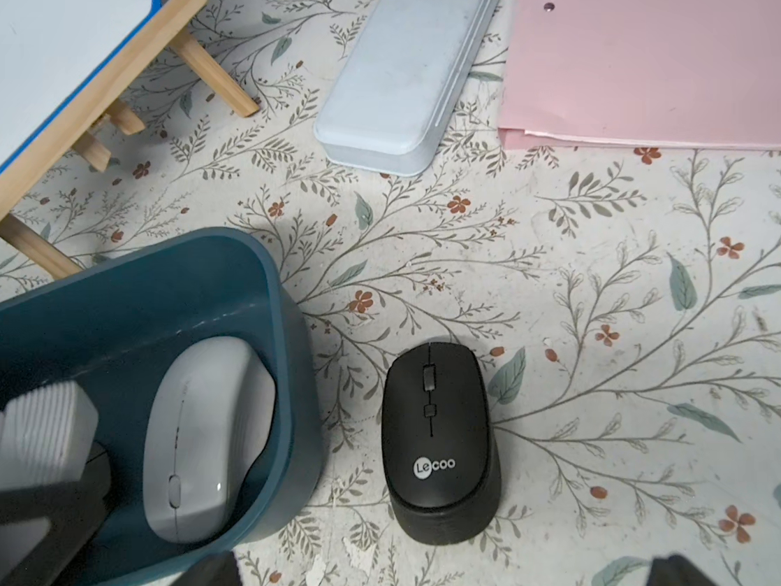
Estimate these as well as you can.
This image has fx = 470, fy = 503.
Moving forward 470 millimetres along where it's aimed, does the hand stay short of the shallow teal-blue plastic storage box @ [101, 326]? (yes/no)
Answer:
no
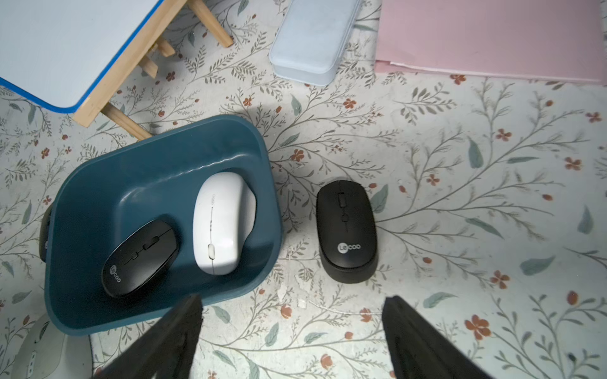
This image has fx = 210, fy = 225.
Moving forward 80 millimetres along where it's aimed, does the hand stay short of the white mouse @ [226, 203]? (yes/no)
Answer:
yes
